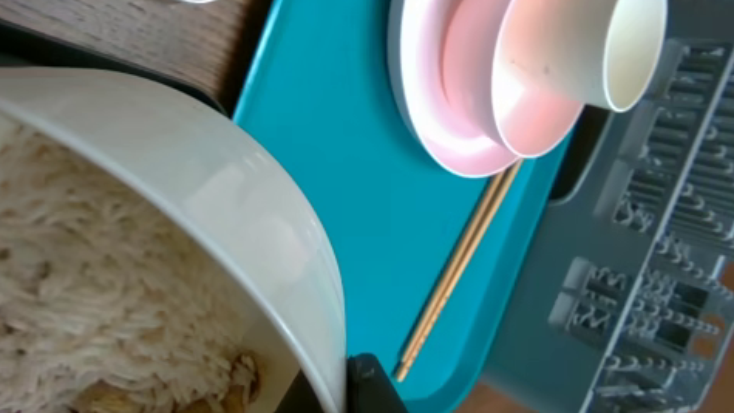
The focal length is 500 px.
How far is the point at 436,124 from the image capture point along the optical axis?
0.318 metres

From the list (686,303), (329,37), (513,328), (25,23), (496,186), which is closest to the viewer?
(25,23)

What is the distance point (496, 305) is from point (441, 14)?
25.3 cm

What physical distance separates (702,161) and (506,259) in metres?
0.351

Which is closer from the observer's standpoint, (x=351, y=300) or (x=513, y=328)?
(x=351, y=300)

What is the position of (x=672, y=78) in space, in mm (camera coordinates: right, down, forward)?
(241, -101, 402)

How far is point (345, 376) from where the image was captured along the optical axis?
0.082 meters

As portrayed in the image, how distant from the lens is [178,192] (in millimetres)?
71

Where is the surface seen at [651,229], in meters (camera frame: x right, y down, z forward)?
(0.214, 0.017, 0.388)

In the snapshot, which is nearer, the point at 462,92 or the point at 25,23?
the point at 25,23

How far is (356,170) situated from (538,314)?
0.227 metres

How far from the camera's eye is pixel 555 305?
418mm

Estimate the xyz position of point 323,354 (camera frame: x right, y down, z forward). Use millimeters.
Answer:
(-7, 23, 77)

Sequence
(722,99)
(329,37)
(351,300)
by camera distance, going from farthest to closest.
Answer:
(722,99), (351,300), (329,37)

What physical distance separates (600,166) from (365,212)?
226mm

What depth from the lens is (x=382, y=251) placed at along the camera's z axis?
330 millimetres

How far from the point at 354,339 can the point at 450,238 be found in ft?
0.338

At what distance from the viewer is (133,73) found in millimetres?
195

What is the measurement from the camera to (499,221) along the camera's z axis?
0.419 m

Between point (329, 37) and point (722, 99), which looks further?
point (722, 99)

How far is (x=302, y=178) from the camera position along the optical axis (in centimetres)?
26.8

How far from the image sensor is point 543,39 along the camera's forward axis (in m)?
0.274

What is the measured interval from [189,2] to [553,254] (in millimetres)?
345
